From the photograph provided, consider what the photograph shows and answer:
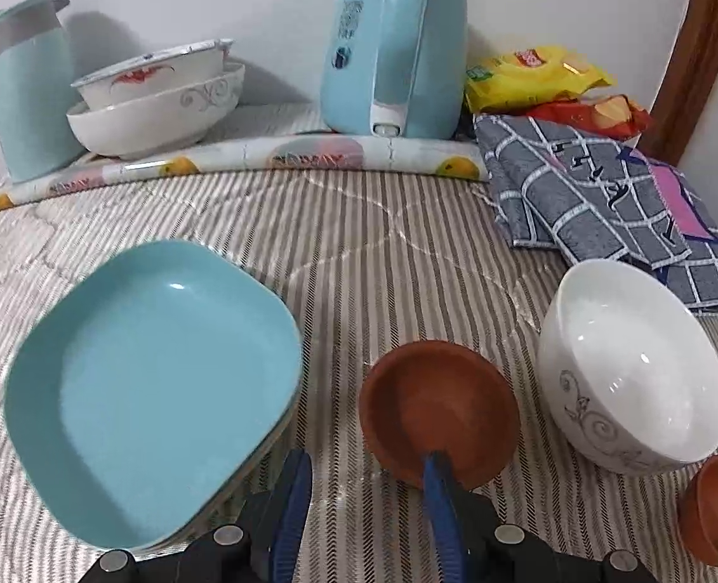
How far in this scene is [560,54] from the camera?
1.151 ft

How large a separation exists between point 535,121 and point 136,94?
353 millimetres

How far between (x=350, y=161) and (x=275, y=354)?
207 mm

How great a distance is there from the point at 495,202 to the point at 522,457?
0.206 metres

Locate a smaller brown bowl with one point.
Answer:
(717,518)

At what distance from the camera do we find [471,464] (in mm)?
150

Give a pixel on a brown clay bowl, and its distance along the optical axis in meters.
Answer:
[438, 410], 0.177 meters

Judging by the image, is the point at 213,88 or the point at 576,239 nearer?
the point at 576,239

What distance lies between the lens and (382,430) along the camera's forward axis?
156mm

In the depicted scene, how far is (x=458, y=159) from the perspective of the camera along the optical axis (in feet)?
1.056

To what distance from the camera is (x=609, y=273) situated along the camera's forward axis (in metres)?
0.192

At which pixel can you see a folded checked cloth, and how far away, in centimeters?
[609,207], 27.9 centimeters

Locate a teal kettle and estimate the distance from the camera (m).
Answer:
(400,42), 0.244 m

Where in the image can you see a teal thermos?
(25, 93)

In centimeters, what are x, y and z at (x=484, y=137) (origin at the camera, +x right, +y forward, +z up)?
(10.4, 30.3, 13.4)

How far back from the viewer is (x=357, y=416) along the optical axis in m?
0.183

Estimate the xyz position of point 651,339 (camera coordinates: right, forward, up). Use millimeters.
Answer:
(179, 189, -21)

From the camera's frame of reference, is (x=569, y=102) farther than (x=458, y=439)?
Yes

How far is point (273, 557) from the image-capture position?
65 millimetres

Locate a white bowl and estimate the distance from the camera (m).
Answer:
(635, 366), 0.190 m

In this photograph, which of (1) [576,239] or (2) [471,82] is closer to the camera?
(1) [576,239]

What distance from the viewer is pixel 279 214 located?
289 mm

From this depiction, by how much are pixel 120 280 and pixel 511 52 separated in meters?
0.508
